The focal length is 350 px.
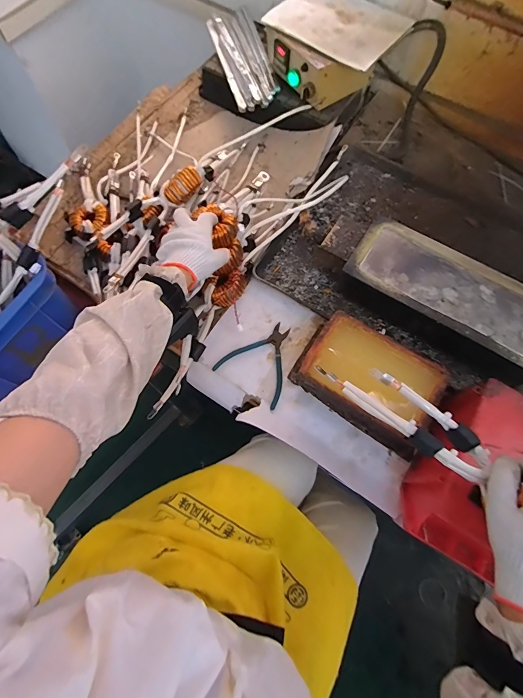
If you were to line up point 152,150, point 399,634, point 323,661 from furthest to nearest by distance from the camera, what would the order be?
1. point 399,634
2. point 152,150
3. point 323,661

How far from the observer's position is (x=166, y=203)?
651 mm

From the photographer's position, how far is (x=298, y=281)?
2.176 feet

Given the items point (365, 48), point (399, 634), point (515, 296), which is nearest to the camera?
point (515, 296)

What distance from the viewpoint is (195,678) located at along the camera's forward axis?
0.704 ft

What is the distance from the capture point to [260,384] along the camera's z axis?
0.593 m

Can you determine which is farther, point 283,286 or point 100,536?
point 283,286

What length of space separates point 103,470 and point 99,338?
0.884 meters

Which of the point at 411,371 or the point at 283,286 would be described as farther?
the point at 283,286

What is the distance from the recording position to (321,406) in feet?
1.885

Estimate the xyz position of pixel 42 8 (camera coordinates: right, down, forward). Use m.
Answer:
(-0.602, -0.935, 0.961)

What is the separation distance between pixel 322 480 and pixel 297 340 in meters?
0.283

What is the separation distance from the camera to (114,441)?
111.4 cm

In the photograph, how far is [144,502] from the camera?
22.40 inches

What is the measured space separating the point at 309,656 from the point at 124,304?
52.6 cm

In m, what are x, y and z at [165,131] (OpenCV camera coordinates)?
(-0.233, -0.525, 0.844)

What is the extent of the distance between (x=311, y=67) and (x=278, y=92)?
0.097 metres

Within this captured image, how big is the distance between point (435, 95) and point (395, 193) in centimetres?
30.6

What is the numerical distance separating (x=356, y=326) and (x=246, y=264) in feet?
0.773

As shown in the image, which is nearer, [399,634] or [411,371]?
[411,371]

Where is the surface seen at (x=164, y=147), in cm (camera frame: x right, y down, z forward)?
(-22.4, -46.6, 80.8)

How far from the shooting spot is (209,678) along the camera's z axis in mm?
224

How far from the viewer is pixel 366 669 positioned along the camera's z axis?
1210 millimetres
